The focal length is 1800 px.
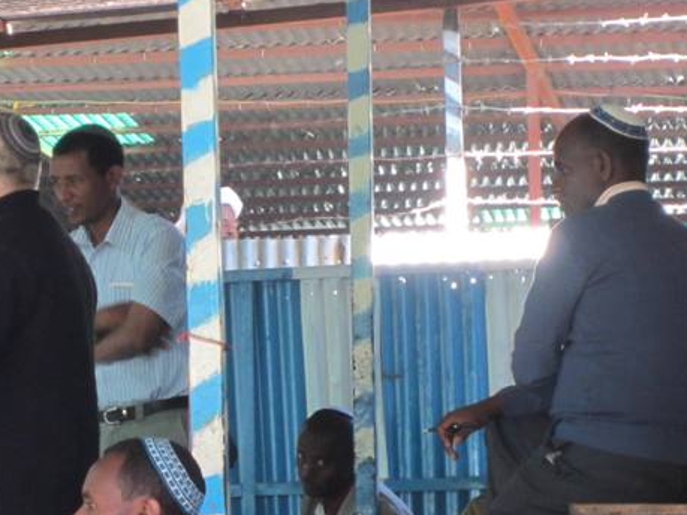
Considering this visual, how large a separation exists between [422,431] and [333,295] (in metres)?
0.76

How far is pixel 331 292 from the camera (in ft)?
27.4

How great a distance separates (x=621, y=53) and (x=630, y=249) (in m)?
8.49

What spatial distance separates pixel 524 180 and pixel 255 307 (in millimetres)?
8270

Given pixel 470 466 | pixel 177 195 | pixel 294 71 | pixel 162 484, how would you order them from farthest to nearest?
pixel 177 195, pixel 294 71, pixel 470 466, pixel 162 484

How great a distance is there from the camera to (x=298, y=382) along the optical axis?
27.5 ft

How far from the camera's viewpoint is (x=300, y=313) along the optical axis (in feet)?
27.5

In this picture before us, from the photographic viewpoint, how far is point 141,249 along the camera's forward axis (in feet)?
20.6

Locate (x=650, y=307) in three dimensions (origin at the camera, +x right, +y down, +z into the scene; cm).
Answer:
(91, 15, 538)

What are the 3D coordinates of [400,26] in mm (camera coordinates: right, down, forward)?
(400, -1628, 12692)

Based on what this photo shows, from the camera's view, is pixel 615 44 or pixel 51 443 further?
pixel 615 44

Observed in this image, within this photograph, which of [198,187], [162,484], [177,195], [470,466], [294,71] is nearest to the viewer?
[162,484]

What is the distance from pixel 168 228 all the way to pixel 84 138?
1.43ft

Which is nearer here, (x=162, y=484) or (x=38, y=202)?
(x=162, y=484)

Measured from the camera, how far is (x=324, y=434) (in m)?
6.86

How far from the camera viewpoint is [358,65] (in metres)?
7.04

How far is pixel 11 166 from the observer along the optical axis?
4.86 metres

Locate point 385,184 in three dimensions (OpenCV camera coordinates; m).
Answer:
(0.38, -0.66, 16.43)

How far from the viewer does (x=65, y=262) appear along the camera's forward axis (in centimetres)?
489

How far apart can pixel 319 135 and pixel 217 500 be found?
1041cm

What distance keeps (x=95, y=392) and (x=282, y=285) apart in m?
3.47

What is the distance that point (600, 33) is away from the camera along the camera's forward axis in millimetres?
13315

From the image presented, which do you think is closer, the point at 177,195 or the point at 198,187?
the point at 198,187
